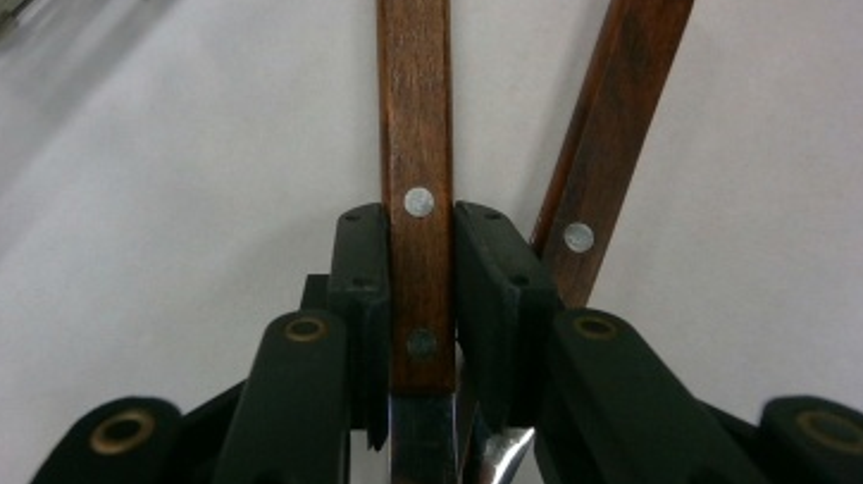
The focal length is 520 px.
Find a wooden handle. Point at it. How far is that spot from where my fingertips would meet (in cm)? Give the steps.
Where the fingertips would meet: at (420, 244), depth ≈ 11.4 cm
Wooden handle: at (413, 1), depth ≈ 9.3 cm
Ahead = object depth - fingertip depth = 9.3 - 11.4 = -2.1 cm
Right of the fingertips ≈ -0.3 cm
Down from the fingertips ≈ -4.5 cm
Straight-line distance = sqrt(ahead^2 + right^2 + down^2) = sqrt((-2.1)^2 + (-0.3)^2 + (-4.5)^2) = 5.0 cm
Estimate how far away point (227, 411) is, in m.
0.064
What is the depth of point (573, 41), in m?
0.119
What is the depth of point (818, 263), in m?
0.110
